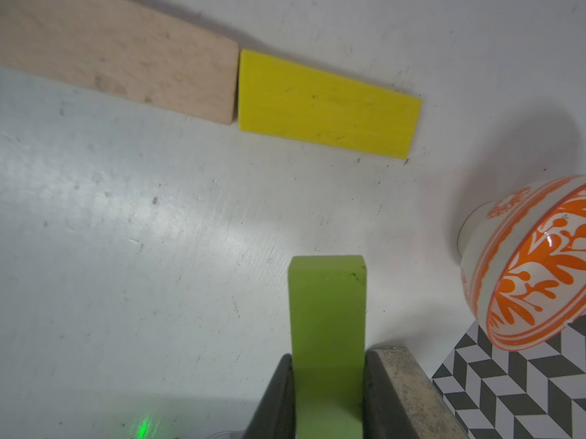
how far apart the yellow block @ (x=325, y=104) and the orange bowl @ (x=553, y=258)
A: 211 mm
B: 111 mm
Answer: A
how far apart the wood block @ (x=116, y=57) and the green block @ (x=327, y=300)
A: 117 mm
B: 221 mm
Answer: A
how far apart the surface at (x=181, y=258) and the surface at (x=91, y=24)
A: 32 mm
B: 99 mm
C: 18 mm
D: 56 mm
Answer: B
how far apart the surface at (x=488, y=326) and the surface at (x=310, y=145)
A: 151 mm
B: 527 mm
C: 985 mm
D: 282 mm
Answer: A
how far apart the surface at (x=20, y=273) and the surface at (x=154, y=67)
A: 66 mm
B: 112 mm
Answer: B
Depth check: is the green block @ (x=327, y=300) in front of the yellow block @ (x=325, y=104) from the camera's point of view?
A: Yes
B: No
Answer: A
